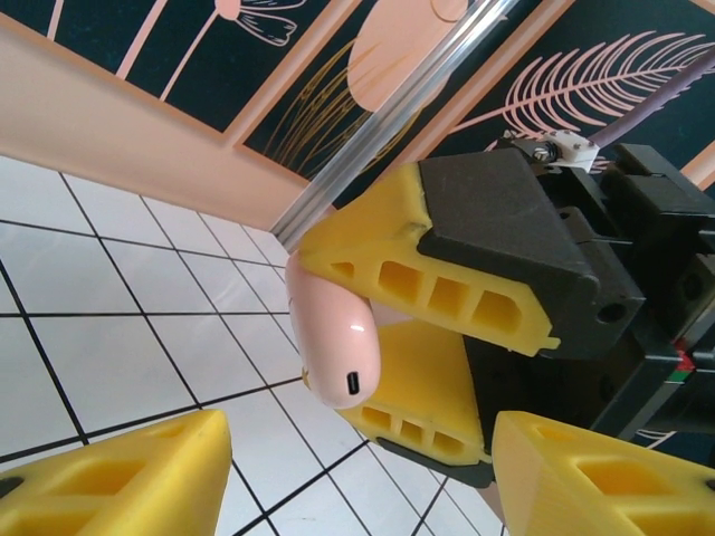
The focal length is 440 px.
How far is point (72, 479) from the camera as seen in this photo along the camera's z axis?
0.07 metres

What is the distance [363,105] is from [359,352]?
0.73m

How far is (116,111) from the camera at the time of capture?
1.600ft

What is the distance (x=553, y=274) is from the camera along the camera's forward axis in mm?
89

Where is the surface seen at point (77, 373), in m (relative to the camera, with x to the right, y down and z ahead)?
(-0.191, 0.071, 0.301)

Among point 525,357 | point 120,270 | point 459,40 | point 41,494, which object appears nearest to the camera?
point 41,494

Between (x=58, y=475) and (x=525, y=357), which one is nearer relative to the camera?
(x=58, y=475)

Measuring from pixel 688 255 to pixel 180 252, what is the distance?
1.663ft

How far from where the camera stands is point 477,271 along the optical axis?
9.6 cm

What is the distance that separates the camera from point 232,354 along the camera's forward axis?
0.45m

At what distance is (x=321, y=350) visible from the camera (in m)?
0.11

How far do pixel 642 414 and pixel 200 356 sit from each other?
0.37 metres

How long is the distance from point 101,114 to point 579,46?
0.71 m

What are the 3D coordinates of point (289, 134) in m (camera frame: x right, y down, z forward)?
(-0.104, -0.217, 0.703)

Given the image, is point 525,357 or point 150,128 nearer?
point 525,357

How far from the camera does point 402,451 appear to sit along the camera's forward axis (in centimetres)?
15.0

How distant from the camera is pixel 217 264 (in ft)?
1.87

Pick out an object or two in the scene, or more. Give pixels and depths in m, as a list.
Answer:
- pink charging case (336,346): 0.111 m
